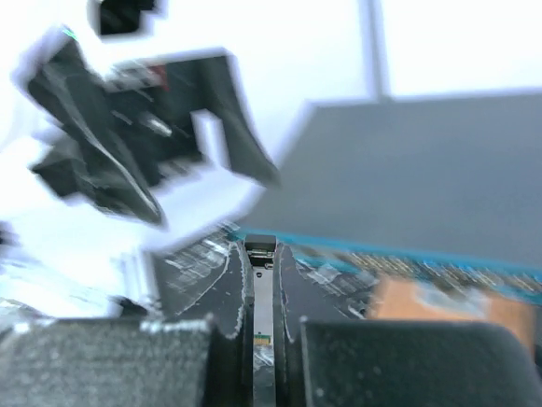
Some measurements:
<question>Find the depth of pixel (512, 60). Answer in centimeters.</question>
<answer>~58.1 cm</answer>
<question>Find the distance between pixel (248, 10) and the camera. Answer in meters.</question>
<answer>~0.735 m</answer>
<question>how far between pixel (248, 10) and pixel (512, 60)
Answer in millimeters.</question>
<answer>~486 mm</answer>
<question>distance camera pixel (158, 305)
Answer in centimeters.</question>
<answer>~78.5 cm</answer>
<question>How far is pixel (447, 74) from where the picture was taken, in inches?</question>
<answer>~28.5 in</answer>
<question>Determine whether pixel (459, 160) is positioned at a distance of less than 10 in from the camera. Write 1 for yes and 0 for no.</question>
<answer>0</answer>
